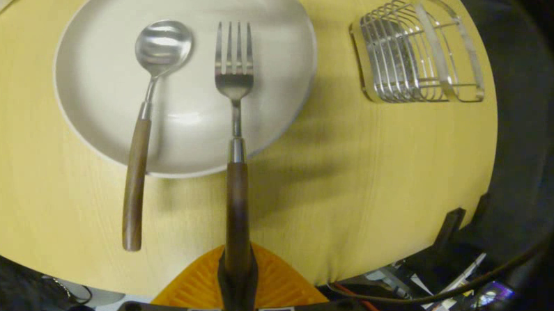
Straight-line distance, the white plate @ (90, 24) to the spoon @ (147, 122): 12.2 cm.
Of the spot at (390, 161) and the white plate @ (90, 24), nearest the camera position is the white plate @ (90, 24).
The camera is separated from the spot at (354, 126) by 21.2 cm.
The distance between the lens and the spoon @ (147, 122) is 12.7 cm.
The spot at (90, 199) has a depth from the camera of 15.1 cm.
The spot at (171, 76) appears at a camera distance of 15.2 cm.
